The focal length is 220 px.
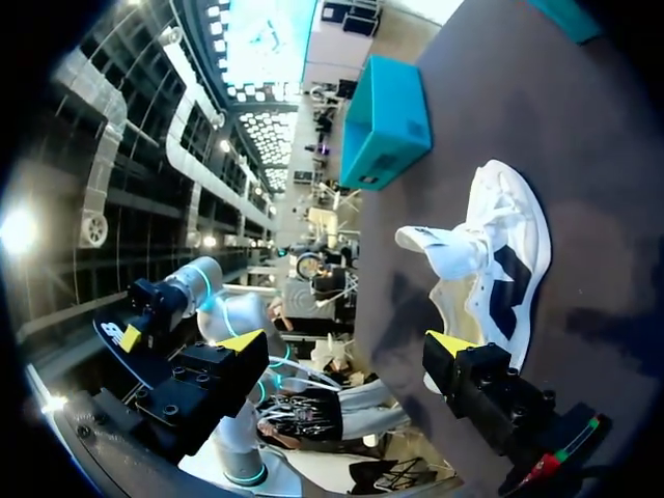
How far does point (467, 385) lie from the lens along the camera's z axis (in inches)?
2.46

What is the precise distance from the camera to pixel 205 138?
449.9cm

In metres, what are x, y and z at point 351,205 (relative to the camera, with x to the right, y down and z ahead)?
(0.092, -0.925, 4.058)

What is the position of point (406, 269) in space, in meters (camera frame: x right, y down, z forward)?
(0.151, 0.036, 0.538)

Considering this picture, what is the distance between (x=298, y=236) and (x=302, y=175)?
1.962 m

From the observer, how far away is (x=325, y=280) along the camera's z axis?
2803 millimetres

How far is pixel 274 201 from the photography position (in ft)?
23.822

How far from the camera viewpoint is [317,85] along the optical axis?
463.1cm

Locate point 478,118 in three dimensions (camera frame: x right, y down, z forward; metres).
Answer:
(0.224, -0.230, 0.266)

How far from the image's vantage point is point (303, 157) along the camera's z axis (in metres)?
6.516

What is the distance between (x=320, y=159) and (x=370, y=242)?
6.390 meters

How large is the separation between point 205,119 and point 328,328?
6059 mm

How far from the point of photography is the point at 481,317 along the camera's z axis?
0.168m

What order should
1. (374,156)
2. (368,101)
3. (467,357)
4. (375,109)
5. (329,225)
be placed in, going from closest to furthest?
(467,357)
(375,109)
(374,156)
(368,101)
(329,225)

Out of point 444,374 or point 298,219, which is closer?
point 444,374

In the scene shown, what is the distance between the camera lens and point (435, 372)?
92 mm

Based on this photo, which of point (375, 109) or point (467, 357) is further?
point (375, 109)

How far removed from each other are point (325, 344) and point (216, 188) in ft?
17.505

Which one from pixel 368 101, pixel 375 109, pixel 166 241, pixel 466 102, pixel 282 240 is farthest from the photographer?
pixel 282 240

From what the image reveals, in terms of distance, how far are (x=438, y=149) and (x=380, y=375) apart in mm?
667

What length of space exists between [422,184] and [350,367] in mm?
3792

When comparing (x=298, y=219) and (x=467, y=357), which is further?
(x=298, y=219)

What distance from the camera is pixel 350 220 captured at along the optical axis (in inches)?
163.41
